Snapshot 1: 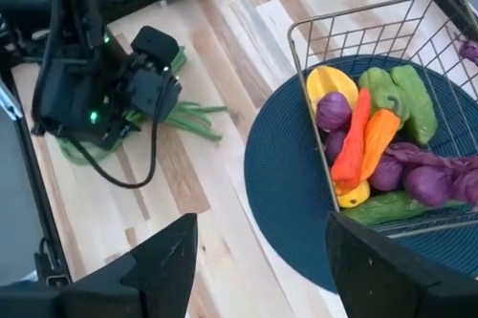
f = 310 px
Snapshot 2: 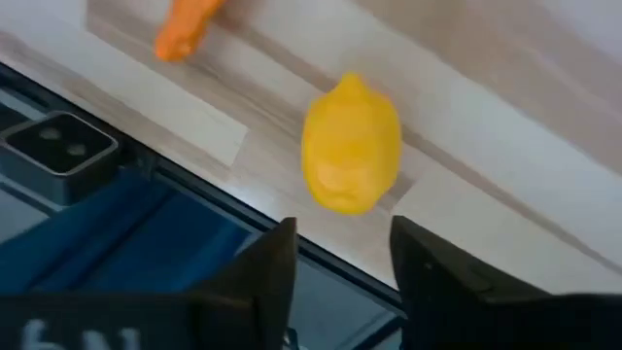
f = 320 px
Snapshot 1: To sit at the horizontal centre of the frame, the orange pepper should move left.
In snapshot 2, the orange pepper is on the left.
